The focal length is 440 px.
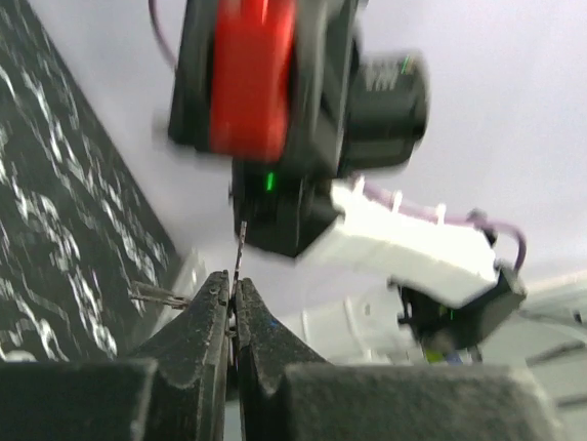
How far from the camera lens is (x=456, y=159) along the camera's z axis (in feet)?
2.363

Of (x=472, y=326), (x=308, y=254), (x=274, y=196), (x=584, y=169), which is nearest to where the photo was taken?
(x=274, y=196)

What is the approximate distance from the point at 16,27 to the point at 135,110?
0.201 m

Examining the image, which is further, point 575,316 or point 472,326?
point 575,316

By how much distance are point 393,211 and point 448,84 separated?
1.253 feet

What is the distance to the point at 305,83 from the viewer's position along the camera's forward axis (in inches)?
4.00

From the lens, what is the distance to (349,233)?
0.330 meters

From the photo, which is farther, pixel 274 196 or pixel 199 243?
pixel 199 243

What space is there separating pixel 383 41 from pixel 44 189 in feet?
1.614

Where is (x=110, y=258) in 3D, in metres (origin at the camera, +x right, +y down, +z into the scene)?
(-0.245, 0.051, 0.567)

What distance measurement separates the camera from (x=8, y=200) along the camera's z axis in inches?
16.96

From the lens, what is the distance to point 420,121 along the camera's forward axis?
267 mm

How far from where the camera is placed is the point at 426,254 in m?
0.367

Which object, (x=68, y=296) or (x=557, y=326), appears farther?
(x=557, y=326)

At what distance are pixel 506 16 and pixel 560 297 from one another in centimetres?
47.1

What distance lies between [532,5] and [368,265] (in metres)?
0.464

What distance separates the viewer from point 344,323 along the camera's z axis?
52.7cm

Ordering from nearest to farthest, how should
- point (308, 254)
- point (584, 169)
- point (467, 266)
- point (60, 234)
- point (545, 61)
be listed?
point (308, 254) < point (467, 266) < point (60, 234) < point (545, 61) < point (584, 169)

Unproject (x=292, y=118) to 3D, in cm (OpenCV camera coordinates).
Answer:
(-0.1, -2.4, 10.6)

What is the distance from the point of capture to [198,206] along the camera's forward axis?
773 millimetres

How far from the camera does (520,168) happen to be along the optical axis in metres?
0.724

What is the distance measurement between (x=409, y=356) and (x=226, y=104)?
18.42 inches

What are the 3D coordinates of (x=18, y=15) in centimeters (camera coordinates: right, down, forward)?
(-36.3, -27.2, 54.7)
